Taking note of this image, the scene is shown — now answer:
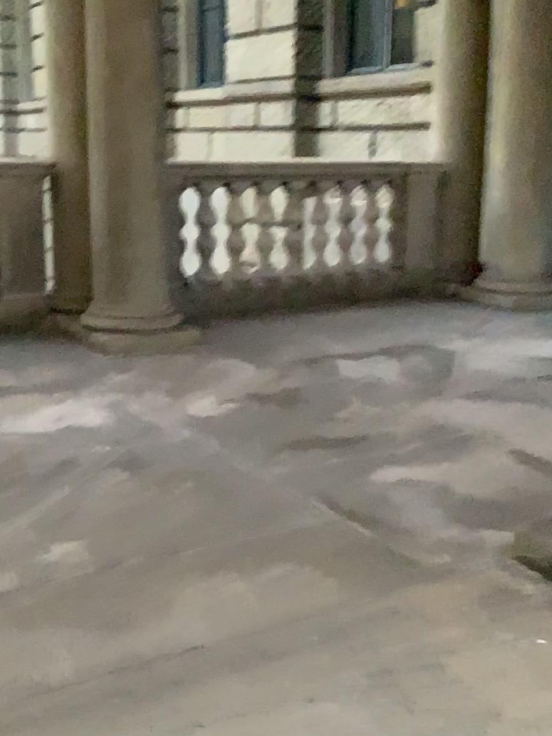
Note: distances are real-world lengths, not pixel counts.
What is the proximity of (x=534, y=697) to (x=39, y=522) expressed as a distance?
1.50m

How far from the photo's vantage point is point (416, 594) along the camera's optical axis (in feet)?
8.32

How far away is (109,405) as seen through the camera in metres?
4.18

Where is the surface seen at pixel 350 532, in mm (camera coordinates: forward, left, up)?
(2911, -215, -474)

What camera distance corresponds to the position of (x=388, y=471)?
135 inches

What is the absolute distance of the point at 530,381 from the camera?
15.0 feet

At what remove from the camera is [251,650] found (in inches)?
88.6

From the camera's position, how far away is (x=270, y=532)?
2904 mm

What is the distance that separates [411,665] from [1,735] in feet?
2.83

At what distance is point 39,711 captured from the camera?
6.56ft

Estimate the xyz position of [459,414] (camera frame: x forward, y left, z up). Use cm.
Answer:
(407, -74, -19)

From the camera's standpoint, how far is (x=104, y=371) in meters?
4.76

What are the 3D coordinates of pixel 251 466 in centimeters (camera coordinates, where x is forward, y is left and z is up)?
(346, 8, -34)

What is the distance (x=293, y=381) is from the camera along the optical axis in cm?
456
